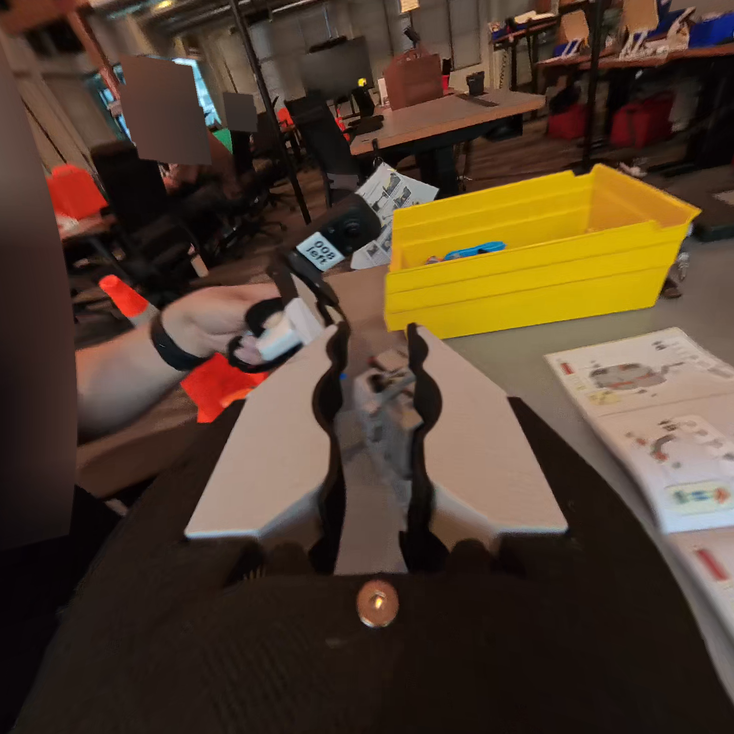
> Please tell me the depth of the open instruction booklet at <694, 436> as seen from the camera.
23.0 centimetres
> Please tell me the depth of the spot at <613, 59> as seen from the camera.
249.4 centimetres
> Please tell me the depth of the spot at <120, 463> as seen from the camera.
54.8 centimetres
